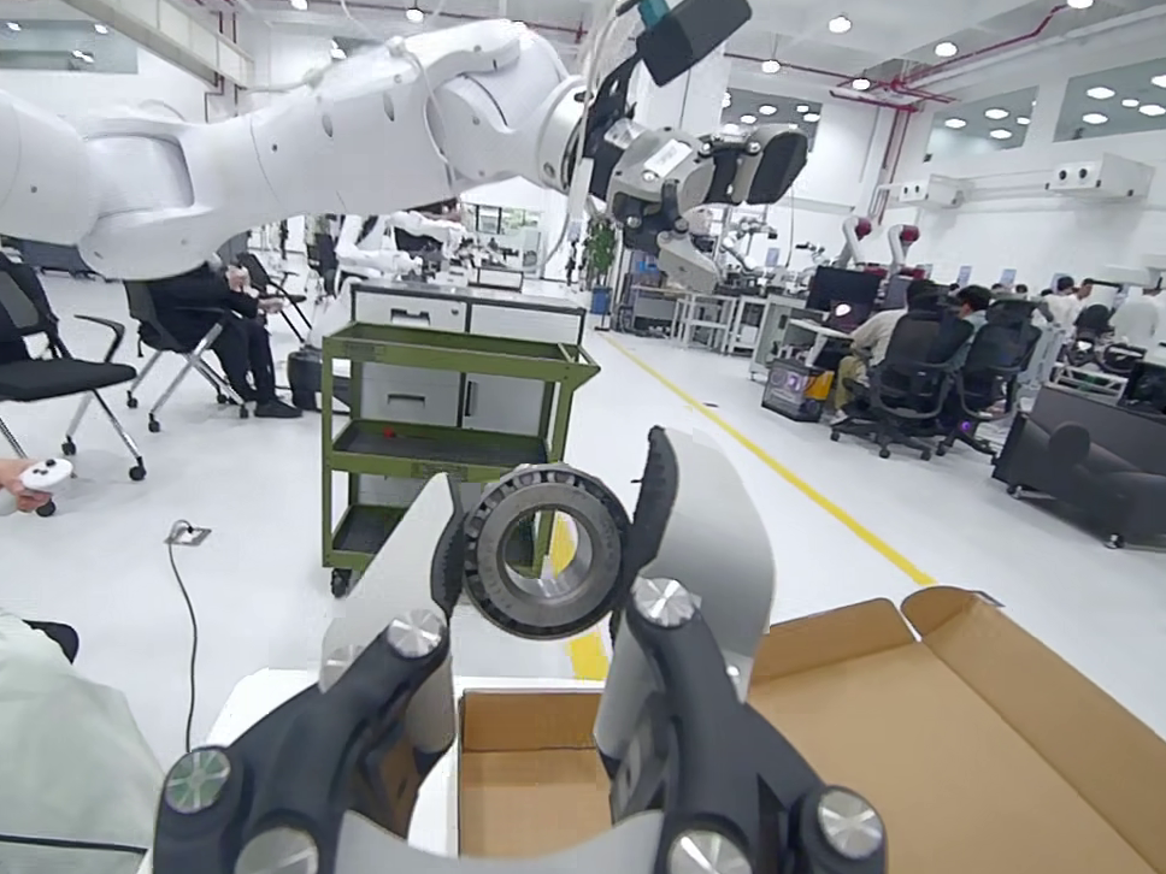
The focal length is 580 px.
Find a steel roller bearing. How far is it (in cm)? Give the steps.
Pixel: (552, 606)
Opposite edges: (547, 465), (547, 638)
Span in the image = 638 - 465 = 173 px
Physical span ≈ 3.6 cm
Distance from the camera = focal length · physical span / span in the image = 580 · 3.6 / 173 = 12.1 cm
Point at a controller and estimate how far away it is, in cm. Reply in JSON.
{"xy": [48, 473], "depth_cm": 78.1}
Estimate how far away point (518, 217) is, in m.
5.667
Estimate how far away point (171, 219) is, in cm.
44.1
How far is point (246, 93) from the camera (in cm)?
600.1
